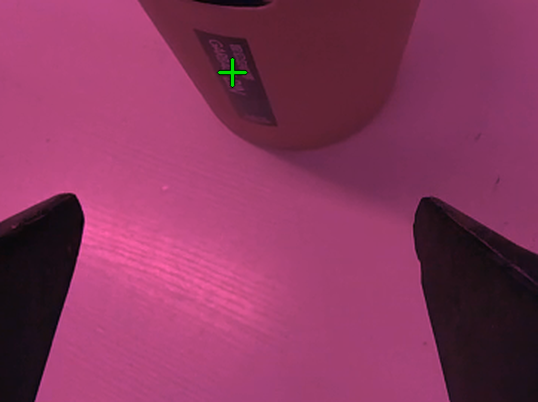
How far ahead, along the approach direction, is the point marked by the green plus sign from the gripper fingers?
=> 146 mm
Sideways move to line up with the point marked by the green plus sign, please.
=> Left 14 mm
